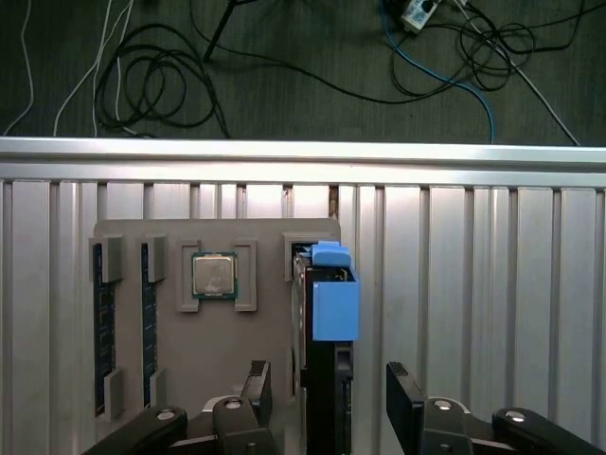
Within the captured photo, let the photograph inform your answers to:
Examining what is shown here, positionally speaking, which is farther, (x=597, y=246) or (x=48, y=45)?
(x=48, y=45)

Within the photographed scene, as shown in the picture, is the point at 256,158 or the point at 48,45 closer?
the point at 256,158

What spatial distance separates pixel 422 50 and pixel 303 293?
1214 millimetres

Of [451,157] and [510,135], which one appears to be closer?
[451,157]

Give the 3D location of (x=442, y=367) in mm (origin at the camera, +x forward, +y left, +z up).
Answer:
(329, -123, -119)

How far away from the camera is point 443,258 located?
329 mm

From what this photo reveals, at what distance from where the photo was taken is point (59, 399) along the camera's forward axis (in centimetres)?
32.0

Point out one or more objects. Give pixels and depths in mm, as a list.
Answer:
- disk (322, 371): 169 mm
- processor chip (215, 275): 303 mm
- grey holder plate (190, 352): 316 mm
- ribbed aluminium table (473, 285): 329 mm

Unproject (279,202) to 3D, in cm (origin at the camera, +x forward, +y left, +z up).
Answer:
(32.4, 2.0, 2.6)

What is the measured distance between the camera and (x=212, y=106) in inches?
45.15

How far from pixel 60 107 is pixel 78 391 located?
1133 millimetres

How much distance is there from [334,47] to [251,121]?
0.346 metres

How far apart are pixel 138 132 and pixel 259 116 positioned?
0.378 meters

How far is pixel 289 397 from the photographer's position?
31.8 cm

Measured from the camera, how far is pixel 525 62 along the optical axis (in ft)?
3.817

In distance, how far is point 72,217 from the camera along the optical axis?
12.57 inches

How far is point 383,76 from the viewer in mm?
1159

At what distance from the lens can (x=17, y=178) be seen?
31.8 centimetres
